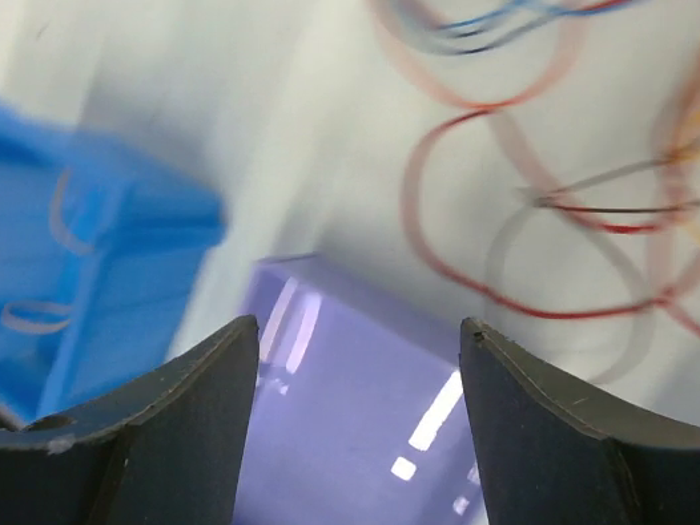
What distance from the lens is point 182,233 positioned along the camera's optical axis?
33.5 centimetres

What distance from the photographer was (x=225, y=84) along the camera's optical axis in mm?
374

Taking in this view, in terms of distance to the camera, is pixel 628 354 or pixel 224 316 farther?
pixel 224 316

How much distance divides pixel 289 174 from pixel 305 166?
0.013 m

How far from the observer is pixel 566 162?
11.64 inches

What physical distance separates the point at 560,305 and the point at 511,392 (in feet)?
0.738

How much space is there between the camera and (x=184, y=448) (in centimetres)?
9.0

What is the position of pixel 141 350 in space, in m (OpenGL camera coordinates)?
(-0.147, -0.062, -0.370)

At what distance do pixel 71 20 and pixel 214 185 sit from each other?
0.628ft

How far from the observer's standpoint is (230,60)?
37.2cm

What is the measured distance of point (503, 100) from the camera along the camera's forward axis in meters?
0.306

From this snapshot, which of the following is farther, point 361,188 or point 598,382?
point 361,188

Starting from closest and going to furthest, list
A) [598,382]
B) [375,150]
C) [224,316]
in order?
[598,382] < [375,150] < [224,316]

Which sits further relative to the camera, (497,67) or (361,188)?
(361,188)

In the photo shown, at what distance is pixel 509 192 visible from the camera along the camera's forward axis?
0.309 meters

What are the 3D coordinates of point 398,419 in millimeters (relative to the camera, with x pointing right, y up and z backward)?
(32, -104, -341)

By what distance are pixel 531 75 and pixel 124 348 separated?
309 mm

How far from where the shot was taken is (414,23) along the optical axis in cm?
32.2

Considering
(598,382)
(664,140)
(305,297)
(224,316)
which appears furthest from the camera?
(224,316)

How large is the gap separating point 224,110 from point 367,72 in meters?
0.111

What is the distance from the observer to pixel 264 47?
361 mm

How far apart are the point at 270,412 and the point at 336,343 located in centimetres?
7.6

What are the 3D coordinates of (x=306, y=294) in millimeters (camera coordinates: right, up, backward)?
(-29, -22, -358)
